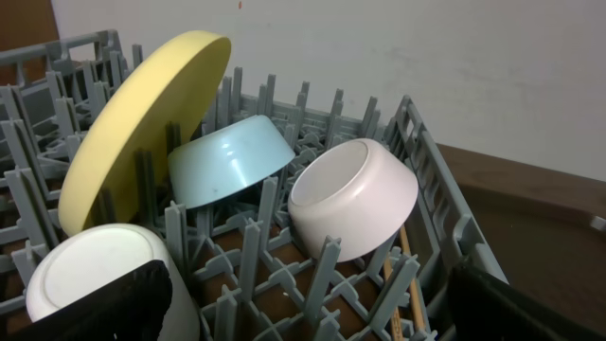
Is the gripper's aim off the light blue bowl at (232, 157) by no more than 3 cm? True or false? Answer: false
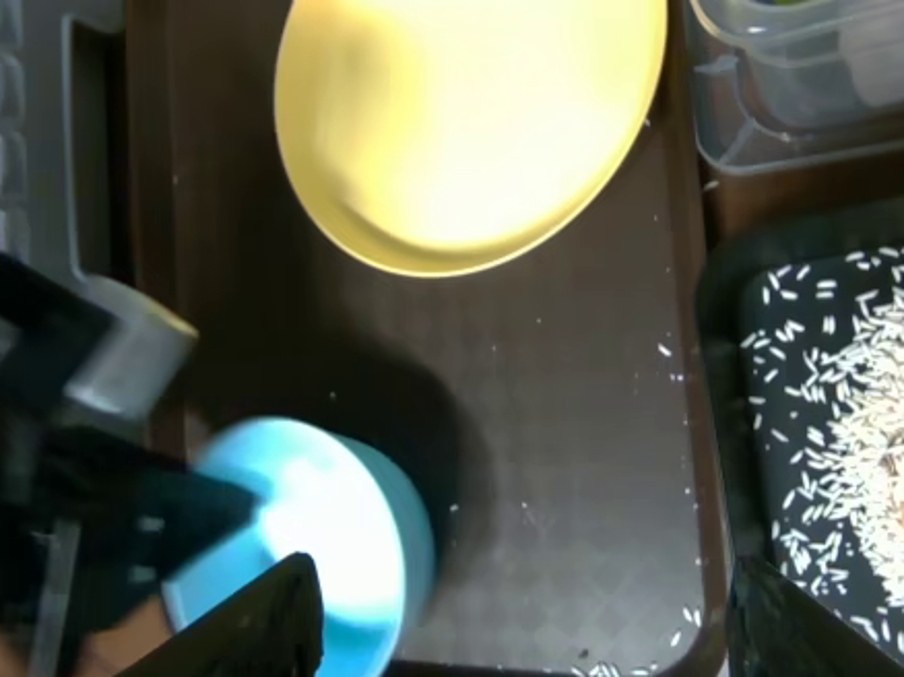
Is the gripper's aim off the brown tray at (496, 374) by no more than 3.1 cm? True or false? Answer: false
